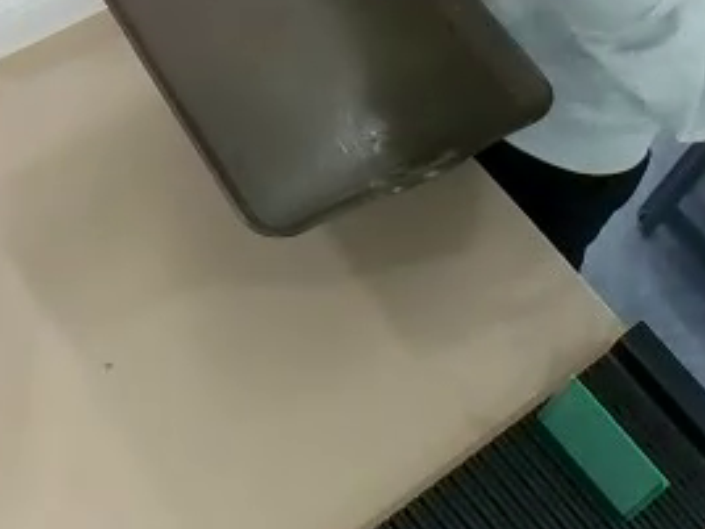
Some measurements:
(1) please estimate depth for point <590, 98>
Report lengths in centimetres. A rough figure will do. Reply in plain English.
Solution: In camera coordinates, point <590, 98> has a depth of 88 cm.
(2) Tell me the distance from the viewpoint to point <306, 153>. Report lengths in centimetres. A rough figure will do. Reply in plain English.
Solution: The distance from the camera to point <306, 153> is 73 cm.
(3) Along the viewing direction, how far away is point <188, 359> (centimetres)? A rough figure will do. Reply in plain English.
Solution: Point <188, 359> is at a depth of 83 cm.
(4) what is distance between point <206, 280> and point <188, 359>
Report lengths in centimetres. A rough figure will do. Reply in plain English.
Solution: Going straight from point <206, 280> to point <188, 359> covers 8 cm.
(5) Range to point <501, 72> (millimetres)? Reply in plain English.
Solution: The z-distance from the camera to point <501, 72> is 777 mm.
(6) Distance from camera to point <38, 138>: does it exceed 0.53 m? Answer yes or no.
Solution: Yes.
